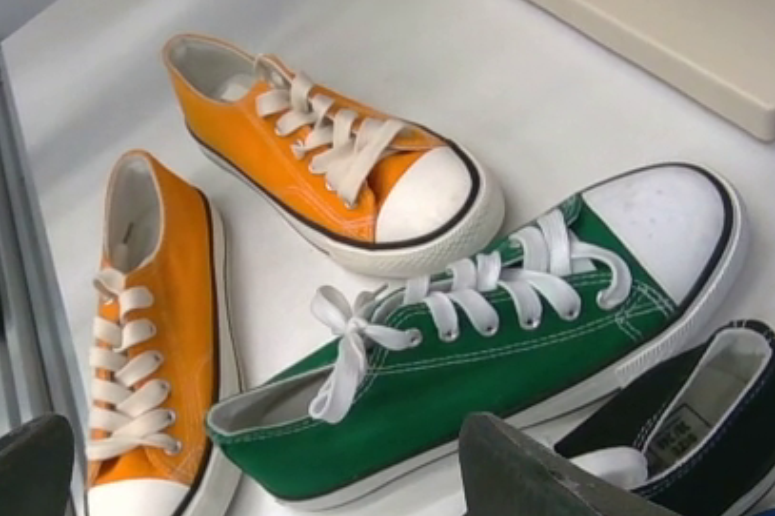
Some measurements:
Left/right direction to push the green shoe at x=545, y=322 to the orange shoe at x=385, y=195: left.
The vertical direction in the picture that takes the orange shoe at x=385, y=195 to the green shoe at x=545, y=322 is down.
